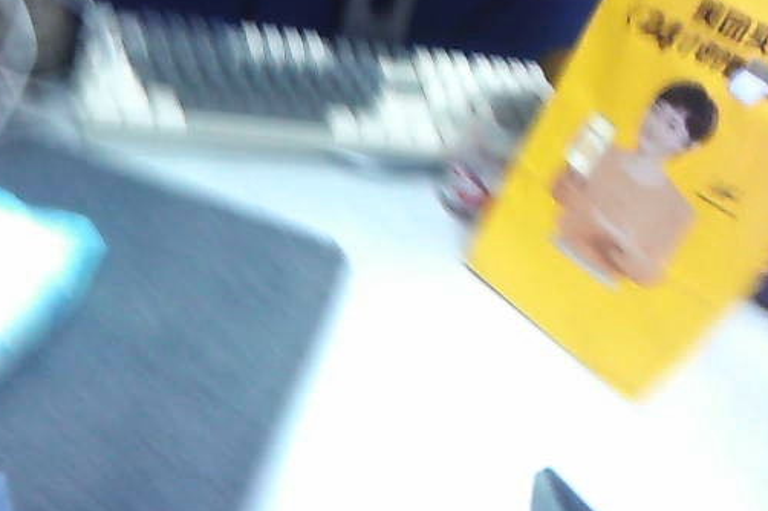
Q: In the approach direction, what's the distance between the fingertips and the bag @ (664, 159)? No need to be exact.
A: Ignoring sideways offset, the bag @ (664, 159) is ahead of the fingertips along the tool axis by 29 cm.
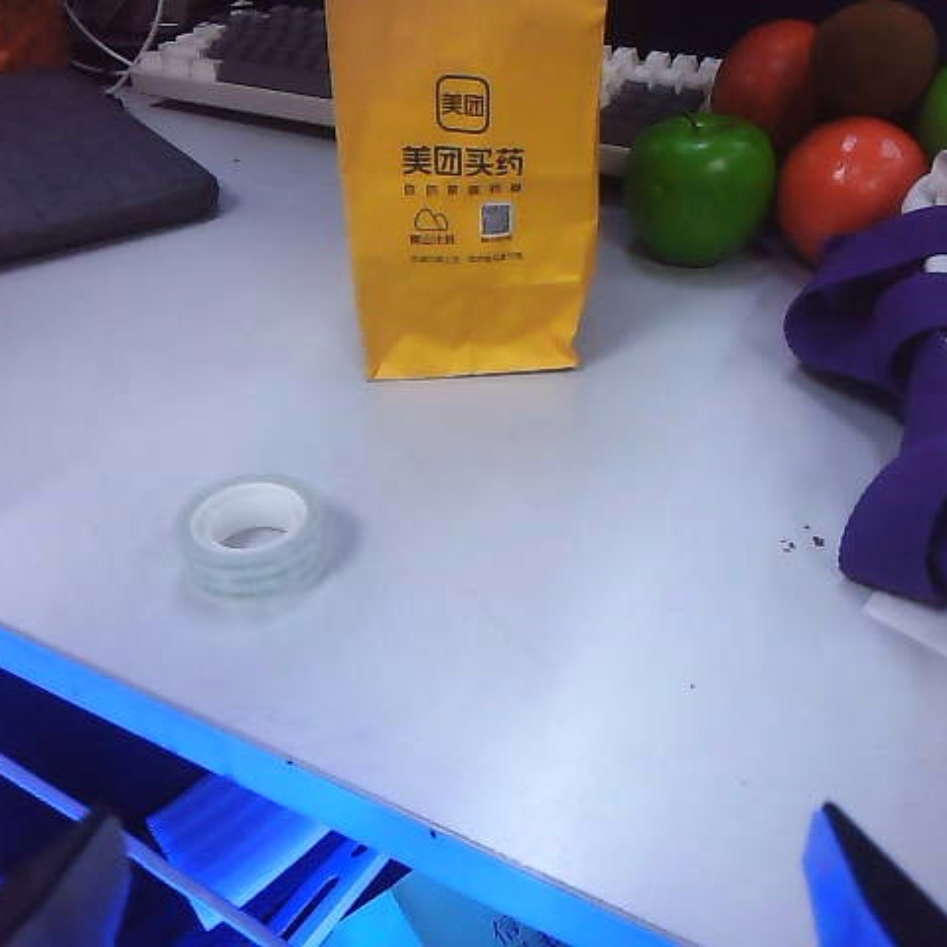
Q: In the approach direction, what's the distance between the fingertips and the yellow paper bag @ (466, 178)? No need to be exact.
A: Ignoring sideways offset, the yellow paper bag @ (466, 178) is ahead of the fingertips along the tool axis by 29 cm.
